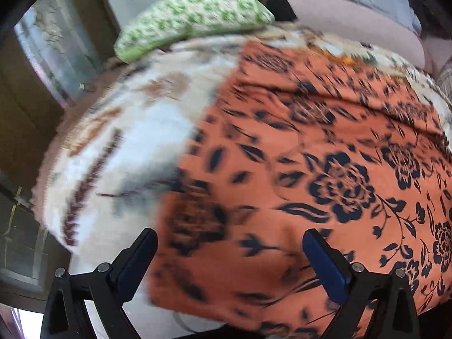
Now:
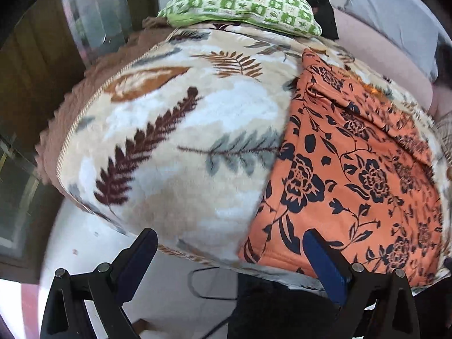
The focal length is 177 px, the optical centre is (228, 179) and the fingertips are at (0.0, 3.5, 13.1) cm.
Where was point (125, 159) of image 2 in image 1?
[71, 209]
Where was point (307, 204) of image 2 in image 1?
[201, 246]
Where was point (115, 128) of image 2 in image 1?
[67, 181]
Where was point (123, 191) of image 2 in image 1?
[73, 235]
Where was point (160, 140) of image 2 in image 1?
[88, 188]
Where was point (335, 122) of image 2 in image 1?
[270, 115]
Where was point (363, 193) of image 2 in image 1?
[314, 212]
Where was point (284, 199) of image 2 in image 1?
[171, 241]
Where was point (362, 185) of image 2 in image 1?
[314, 199]
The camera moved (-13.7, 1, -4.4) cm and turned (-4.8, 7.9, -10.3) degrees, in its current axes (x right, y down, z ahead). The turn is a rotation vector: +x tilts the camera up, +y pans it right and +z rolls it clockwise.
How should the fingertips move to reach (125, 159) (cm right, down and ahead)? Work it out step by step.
In image 1: (71, 209)
Lens distortion: too large to triangulate
Estimated depth ≈ 20.2 cm
Right of the camera ≈ -13.5 cm
Down from the camera ≈ -2.6 cm
Offset = (right, down, depth) − fingertips = (-13.5, -2.6, 20.2) − (0.0, 3.5, 13.1) = (-13.5, -6.1, 7.1) cm
Would closing now pinch that exact spot? no
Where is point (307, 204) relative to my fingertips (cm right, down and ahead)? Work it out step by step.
In image 1: (201, 246)
Lens distortion: small
Corrected for the turn = (201, 246) rotated by (4.8, -7.9, 10.3) degrees = (166, 224)
Parallax in x = 166 − 307 = -141 px
Pixels from centre = 166 − 228 = -62 px
Depth = (focal length × move right − pixels from centre × move ahead) / parallax = (177 × (-13.7) − (-62) × (-4.4)) / (-141) = (-2424.9 − 272.8) / (-141) = -2697.7 / (-141) = 19.1 cm
Right of the camera ≈ 9.3 cm
Down from the camera ≈ 2.9 cm
Offset = (right, down, depth) − fingertips = (9.3, 2.9, 19.1) − (0.0, 3.5, 13.1) = (9.3, -0.6, 6.0) cm
Would closing now pinch that exact spot? no
